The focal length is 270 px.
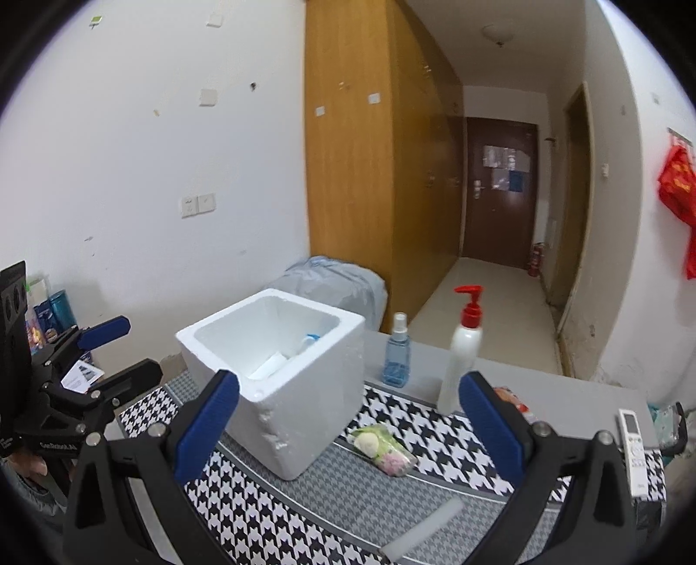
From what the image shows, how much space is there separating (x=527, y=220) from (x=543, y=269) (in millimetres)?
741

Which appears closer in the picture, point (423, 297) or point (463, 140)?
point (423, 297)

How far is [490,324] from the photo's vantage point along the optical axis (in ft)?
6.448

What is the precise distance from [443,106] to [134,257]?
2.575 meters

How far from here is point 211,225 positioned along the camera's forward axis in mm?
1109

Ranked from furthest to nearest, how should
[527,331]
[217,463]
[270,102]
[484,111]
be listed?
[484,111] → [527,331] → [270,102] → [217,463]

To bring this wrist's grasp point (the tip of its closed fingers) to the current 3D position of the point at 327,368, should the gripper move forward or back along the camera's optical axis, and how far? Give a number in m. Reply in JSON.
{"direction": "forward", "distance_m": 0.143}

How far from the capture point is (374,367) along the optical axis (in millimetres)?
477

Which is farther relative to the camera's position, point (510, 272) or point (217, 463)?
point (510, 272)

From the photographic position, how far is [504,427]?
0.067 meters

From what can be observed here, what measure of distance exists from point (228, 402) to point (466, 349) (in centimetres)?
29.5

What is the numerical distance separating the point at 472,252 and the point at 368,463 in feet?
12.359

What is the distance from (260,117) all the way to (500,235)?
10.819 ft

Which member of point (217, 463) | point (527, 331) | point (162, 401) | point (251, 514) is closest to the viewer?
point (251, 514)

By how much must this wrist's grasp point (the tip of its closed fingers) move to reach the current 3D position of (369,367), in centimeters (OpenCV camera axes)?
(3.8, 9.6, 35.1)

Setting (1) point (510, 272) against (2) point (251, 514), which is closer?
(2) point (251, 514)

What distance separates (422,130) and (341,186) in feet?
2.400

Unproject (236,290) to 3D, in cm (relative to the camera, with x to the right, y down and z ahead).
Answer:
(-58.8, -2.8, 132.4)

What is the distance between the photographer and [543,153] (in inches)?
94.93

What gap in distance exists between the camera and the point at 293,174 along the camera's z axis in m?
1.464

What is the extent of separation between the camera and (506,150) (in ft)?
8.834

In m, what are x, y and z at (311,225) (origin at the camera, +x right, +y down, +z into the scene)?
(-0.238, -0.457, 1.681)

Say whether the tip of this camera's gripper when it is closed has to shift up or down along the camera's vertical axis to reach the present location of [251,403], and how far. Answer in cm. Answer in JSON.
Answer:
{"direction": "down", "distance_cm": 5.4}

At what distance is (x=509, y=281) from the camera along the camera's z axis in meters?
2.780

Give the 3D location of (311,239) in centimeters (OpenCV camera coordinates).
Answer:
(-24.1, -37.2, 172.1)

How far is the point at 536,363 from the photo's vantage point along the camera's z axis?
146.9cm

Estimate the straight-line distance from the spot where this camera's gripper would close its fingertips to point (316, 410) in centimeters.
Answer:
17.4
